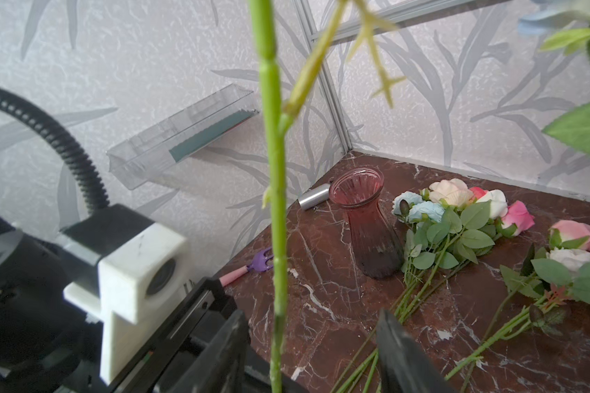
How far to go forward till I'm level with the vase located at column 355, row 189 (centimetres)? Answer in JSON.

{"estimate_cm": 33.8}

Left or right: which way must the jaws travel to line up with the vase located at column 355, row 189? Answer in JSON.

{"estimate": "right"}

